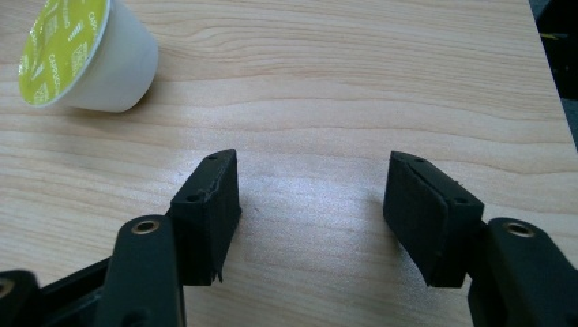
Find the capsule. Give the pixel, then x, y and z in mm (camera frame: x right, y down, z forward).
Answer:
(85, 55), at (-66, -35, 95)

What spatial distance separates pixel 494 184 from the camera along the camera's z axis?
115 millimetres

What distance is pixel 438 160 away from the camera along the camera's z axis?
120 millimetres

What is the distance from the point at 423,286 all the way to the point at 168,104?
0.408ft

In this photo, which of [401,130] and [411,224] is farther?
[401,130]

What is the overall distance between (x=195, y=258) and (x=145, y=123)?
79 millimetres

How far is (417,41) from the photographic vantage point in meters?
0.156

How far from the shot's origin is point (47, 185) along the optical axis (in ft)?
0.370

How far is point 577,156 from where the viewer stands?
0.122m

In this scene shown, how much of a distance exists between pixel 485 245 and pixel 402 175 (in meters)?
0.026

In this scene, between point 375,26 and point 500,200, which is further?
point 375,26

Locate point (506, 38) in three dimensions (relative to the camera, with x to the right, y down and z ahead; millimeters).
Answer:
(117, -67, 158)

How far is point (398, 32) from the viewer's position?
0.522ft

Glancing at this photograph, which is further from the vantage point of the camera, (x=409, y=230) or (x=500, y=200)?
(x=500, y=200)

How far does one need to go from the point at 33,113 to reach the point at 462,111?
0.627ft

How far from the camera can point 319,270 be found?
0.324 feet

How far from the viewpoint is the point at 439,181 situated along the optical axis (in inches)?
2.80

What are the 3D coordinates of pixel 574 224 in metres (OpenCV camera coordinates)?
(0.104, 0.022, 0.107)
